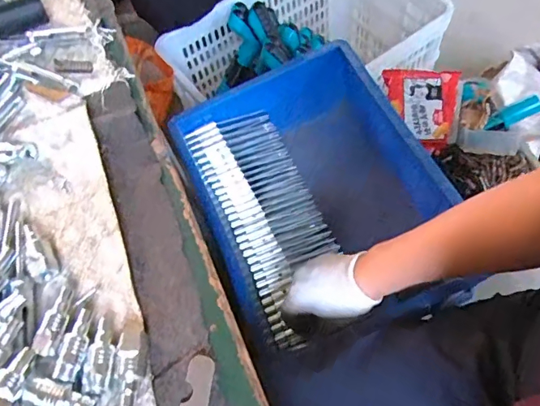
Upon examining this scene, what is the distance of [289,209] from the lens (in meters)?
0.67

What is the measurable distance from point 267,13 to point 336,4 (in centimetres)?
25.1

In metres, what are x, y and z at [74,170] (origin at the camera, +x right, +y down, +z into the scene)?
(-0.186, -0.031, 0.429)

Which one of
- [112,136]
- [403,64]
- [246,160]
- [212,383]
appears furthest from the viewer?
[403,64]

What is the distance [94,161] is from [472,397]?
406 millimetres

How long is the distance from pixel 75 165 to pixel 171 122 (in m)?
0.26

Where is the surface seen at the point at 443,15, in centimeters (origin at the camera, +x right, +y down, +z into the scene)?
(34.2, -36.8, 88.9)

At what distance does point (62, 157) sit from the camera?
17.25 inches

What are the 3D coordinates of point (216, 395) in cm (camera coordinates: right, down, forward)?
(-3.8, 13.8, 32.5)

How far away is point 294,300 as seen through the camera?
50.9cm

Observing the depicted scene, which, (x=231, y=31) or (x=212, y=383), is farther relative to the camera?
(x=231, y=31)

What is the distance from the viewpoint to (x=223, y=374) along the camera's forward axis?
0.33 m

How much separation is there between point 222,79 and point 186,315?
817 millimetres

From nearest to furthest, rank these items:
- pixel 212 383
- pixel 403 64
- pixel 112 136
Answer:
pixel 212 383 < pixel 112 136 < pixel 403 64

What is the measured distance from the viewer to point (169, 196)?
40.9 cm

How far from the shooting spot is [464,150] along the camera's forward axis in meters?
0.71

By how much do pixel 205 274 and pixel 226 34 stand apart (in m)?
0.78

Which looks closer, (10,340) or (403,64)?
(10,340)

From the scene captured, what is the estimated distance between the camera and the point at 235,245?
0.63 m

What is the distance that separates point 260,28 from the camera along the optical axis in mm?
938

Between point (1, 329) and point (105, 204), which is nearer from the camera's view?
point (1, 329)

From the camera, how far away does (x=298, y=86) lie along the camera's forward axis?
0.69 m

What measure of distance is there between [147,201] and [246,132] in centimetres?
32.1
